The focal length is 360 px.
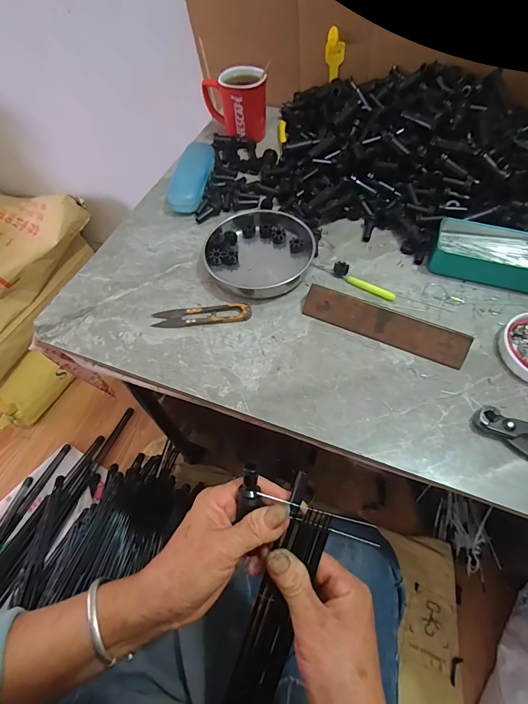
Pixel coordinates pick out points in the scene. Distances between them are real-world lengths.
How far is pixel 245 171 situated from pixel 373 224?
24.3cm

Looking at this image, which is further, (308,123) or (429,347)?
(308,123)

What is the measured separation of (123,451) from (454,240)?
109.5cm

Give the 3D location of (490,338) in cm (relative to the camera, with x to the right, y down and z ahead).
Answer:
(25.8, -1.5, 40.9)

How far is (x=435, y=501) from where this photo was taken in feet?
3.392

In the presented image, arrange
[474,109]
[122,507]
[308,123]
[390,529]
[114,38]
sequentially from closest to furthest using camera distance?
[474,109] → [308,123] → [122,507] → [390,529] → [114,38]

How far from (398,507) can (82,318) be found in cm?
98.9

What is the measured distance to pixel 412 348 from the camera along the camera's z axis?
0.397m

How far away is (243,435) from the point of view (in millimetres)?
1104

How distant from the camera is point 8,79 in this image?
133.4 cm

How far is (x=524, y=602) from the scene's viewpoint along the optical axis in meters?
0.825

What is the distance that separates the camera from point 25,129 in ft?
4.818

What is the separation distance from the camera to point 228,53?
69.2 centimetres

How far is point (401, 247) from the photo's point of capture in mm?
487

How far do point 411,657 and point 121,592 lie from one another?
988 mm

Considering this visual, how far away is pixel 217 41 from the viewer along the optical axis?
27.02 inches

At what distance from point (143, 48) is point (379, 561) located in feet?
6.733

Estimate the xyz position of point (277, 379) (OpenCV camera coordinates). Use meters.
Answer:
(0.015, 0.030, 0.388)

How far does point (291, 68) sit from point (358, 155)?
0.902 feet

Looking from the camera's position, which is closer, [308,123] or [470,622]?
[308,123]

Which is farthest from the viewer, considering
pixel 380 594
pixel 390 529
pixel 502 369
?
pixel 390 529

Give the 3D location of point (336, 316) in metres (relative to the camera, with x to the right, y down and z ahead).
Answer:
(0.084, -0.041, 0.418)

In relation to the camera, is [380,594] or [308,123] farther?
[308,123]
